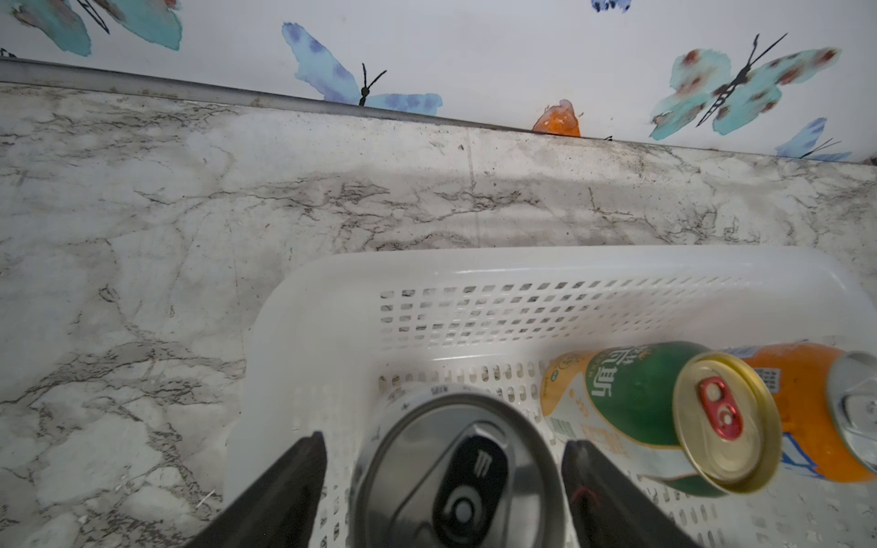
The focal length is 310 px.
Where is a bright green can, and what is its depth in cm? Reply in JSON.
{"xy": [674, 408], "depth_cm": 12.7}
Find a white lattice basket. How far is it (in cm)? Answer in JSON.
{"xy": [370, 320], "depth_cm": 15.9}
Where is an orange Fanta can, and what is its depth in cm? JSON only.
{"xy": [799, 371], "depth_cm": 15.4}
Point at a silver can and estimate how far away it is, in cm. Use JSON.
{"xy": [455, 480], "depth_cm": 7.7}
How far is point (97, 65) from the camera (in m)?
0.25
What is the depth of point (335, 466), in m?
0.16
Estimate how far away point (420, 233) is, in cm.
25.6
